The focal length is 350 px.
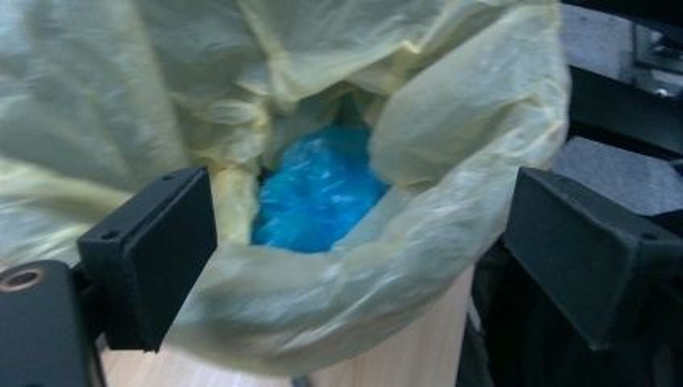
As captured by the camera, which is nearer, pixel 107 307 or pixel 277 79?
pixel 107 307

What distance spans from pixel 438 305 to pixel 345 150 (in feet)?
0.63

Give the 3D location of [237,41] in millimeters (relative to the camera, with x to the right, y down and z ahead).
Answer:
(-76, -113, 258)

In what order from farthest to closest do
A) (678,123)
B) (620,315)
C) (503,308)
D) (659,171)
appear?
(659,171)
(678,123)
(503,308)
(620,315)

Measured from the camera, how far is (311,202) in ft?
0.93

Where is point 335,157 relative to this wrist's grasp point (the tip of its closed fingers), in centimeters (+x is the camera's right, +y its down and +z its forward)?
(-1.4, -3.7, 18.3)

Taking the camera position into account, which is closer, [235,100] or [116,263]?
[116,263]

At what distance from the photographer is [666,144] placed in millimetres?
410

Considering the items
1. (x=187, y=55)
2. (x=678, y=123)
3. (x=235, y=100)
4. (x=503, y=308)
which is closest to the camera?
(x=187, y=55)

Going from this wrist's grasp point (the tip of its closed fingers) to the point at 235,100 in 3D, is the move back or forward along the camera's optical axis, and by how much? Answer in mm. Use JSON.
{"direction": "forward", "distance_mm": 170}

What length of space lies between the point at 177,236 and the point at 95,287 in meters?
0.02

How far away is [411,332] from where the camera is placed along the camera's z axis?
34.8cm

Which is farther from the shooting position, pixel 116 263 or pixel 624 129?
pixel 624 129

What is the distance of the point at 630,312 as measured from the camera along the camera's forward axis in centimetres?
6.1

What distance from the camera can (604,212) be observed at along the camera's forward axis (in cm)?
6.7

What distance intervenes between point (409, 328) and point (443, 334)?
3.4 cm

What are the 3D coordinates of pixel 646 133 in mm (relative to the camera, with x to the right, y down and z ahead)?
(368, -72, 415)

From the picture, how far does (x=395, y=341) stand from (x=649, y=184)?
140.8 centimetres

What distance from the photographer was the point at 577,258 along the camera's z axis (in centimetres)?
6.9

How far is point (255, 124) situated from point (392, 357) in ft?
0.83

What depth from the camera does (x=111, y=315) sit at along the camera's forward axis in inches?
2.53

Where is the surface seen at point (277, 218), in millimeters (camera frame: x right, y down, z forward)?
(-49, 20, 277)

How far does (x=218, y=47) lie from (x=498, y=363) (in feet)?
1.31

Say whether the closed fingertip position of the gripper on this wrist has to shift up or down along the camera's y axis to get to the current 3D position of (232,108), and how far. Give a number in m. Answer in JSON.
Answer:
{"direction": "up", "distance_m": 0.075}

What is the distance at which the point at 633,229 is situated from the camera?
61 mm

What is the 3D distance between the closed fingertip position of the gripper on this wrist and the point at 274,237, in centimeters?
16.9

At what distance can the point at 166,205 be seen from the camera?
0.07 m
